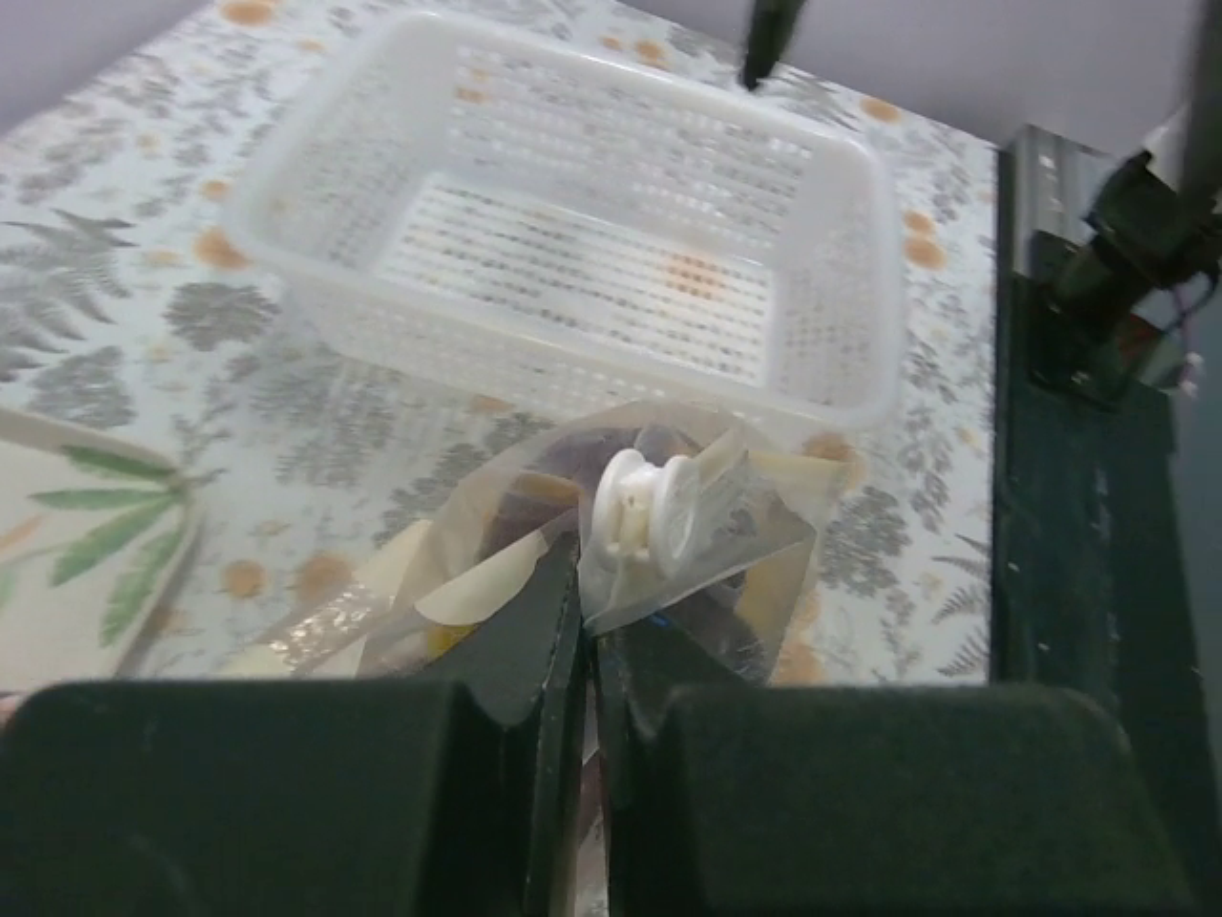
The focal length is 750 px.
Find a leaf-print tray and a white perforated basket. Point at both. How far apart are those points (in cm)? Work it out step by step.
Leaf-print tray: pixel (100, 524), depth: about 36.1 cm
White perforated basket: pixel (548, 228), depth: about 54.3 cm
Difference in the image plane: about 28.8 cm
Depth difference = 54.3 - 36.1 = 18.2 cm
Total distance = sqrt(difference in the image plane^2 + depth difference^2) = sqrt(28.8^2 + 18.2^2) = 34.1 cm
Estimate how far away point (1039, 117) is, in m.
0.77
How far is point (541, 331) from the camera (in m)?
0.35
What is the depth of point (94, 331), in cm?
42.6
